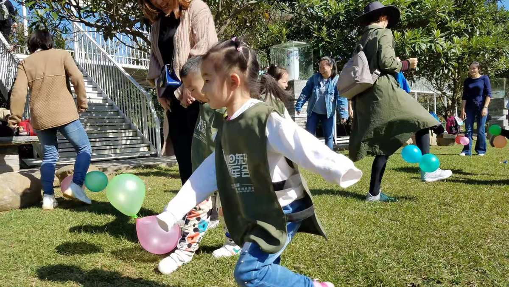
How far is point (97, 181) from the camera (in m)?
3.652
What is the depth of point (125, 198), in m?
2.458
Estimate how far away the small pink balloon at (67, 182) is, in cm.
411.3
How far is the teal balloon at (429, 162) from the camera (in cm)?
399.2
